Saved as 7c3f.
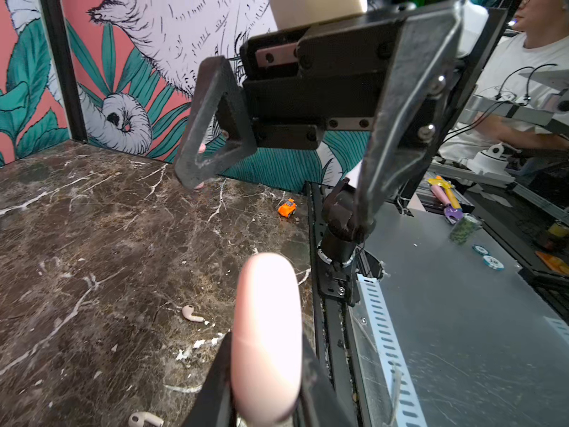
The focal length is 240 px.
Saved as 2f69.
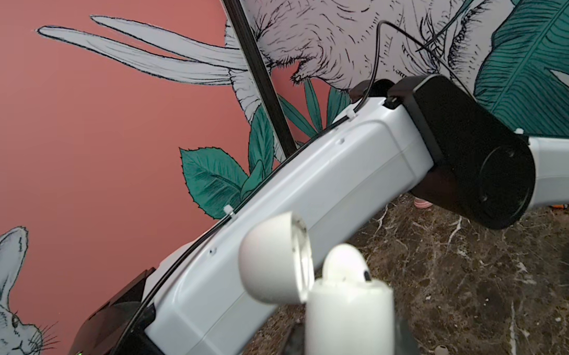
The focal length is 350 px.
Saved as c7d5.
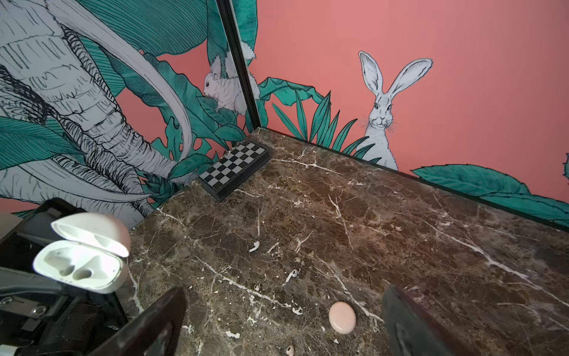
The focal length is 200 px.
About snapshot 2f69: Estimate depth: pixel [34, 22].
67.2 centimetres

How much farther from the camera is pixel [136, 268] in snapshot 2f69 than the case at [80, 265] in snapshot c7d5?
62.6 centimetres

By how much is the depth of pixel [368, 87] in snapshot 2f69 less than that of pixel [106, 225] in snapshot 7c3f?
18.0 centimetres

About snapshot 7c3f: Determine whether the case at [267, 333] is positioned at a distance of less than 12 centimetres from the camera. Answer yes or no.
yes

